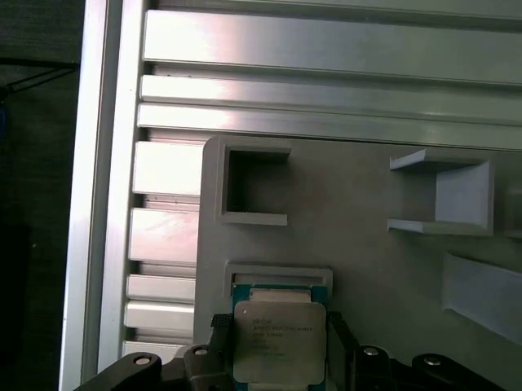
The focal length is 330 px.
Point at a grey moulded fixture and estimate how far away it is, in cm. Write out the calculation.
Pixel: (446, 191)
Edges: (400, 191), (493, 194)
Span in pixels = √((493 − 400)² + (194 − 191)²) = 93 px
True span ≈ 4.7 cm
Depth = focal length × true span ÷ span in pixels = 330 × 4.7 ÷ 93 = 16.7 cm
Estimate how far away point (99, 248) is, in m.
0.194
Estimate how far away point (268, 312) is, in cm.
14.8
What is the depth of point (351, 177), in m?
0.185
